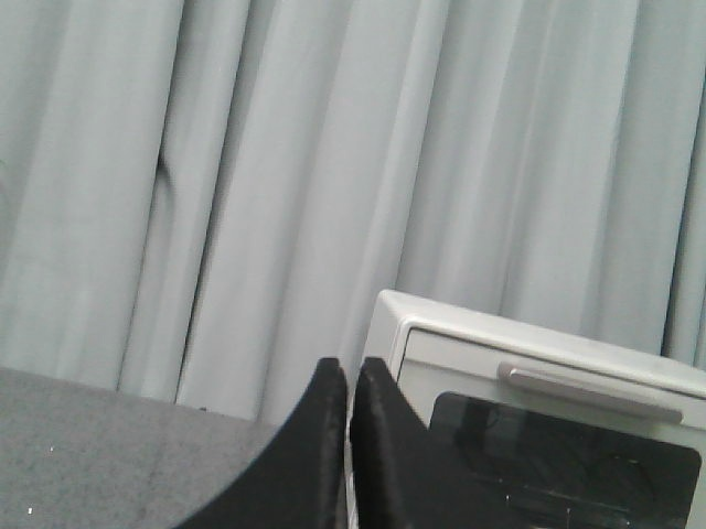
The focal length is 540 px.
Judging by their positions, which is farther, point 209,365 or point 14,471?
point 209,365

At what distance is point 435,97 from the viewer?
736 millimetres

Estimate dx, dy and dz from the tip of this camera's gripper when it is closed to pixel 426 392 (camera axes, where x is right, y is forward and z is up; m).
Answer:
(0.058, 0.315, -0.086)

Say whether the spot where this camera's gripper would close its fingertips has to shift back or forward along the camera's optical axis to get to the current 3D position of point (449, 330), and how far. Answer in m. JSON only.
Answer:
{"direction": "forward", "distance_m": 0.310}

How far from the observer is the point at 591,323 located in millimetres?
736

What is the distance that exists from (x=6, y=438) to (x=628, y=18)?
0.86 meters

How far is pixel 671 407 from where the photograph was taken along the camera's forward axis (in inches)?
16.88

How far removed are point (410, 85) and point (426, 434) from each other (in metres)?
0.66

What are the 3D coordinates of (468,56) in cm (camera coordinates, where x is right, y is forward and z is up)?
(15.5, 73.7, 25.1)

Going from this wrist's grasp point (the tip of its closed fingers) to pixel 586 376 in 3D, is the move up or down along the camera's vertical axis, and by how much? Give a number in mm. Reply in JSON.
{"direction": "down", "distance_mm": 72}

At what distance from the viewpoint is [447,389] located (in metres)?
0.43

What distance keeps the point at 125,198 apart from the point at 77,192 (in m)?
0.06

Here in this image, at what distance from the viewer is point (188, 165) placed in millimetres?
693

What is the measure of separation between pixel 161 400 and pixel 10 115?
402 mm

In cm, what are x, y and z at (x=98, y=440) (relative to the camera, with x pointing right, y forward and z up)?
(-25.5, 54.9, -19.8)

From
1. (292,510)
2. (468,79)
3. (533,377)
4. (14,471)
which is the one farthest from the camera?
(468,79)

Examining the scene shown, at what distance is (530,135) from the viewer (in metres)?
0.75

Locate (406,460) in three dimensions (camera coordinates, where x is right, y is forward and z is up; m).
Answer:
(0.007, 0.075, -0.030)

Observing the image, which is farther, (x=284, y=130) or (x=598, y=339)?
(x=598, y=339)

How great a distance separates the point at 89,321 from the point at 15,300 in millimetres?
96

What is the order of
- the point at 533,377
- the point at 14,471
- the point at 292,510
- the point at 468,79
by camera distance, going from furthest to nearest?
1. the point at 468,79
2. the point at 14,471
3. the point at 533,377
4. the point at 292,510

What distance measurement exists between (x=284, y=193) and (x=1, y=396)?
15.26 inches

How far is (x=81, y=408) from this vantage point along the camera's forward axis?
616 millimetres

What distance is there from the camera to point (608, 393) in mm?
422

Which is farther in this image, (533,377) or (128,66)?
(128,66)

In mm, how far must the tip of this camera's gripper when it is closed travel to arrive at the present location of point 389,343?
339

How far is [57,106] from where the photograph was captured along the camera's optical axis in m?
0.69
